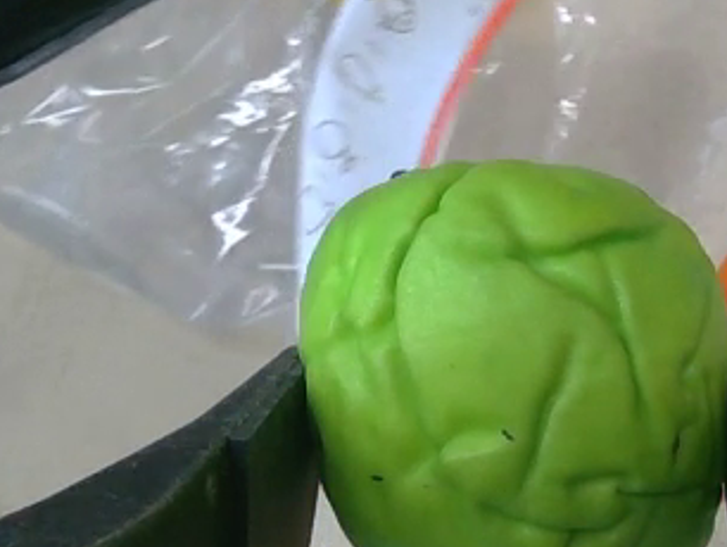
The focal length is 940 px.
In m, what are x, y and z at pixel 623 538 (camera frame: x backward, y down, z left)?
(-0.118, 0.035, -0.034)

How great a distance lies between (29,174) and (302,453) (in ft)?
1.107

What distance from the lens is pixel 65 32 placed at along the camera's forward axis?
267mm

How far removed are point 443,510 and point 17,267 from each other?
358 millimetres

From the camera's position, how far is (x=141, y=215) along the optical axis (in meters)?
0.384

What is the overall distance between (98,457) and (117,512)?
323 millimetres

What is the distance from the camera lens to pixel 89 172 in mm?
406

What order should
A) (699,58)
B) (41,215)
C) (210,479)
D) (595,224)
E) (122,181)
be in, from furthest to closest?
(41,215) → (122,181) → (699,58) → (595,224) → (210,479)

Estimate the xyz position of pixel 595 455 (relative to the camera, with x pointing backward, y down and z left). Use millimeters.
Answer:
(-114, 23, -29)

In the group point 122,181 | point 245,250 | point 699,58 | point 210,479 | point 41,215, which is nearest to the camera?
point 210,479

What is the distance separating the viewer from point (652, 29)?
9.67 inches

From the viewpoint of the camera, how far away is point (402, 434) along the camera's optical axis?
0.387ft

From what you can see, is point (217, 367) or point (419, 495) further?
point (217, 367)

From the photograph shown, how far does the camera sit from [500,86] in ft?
0.910

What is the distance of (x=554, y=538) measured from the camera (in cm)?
11.7

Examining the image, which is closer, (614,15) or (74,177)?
(614,15)

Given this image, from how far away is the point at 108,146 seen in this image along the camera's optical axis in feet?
1.308

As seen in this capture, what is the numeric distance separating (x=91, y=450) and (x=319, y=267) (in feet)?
0.961

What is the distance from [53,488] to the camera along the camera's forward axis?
416 mm

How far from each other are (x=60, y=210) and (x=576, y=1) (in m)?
0.249

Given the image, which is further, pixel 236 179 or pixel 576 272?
pixel 236 179

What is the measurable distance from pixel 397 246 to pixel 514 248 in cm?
1.6

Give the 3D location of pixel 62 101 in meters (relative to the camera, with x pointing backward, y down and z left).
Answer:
(-0.420, -0.073, 0.125)
